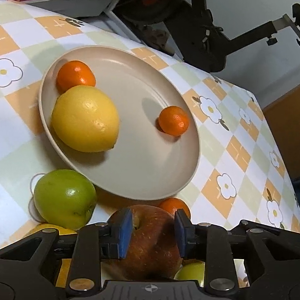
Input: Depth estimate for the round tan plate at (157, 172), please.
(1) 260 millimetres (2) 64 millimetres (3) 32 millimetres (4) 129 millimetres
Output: 1
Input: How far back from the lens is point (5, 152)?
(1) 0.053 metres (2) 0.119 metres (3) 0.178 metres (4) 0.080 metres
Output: 3
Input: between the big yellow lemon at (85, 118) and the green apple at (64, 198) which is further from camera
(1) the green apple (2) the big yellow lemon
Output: 2
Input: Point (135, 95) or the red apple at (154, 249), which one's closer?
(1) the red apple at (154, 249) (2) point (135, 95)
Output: 1
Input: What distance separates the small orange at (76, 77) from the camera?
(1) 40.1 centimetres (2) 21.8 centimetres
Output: 2
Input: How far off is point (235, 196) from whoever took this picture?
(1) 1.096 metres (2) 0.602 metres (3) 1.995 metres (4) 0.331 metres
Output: 4
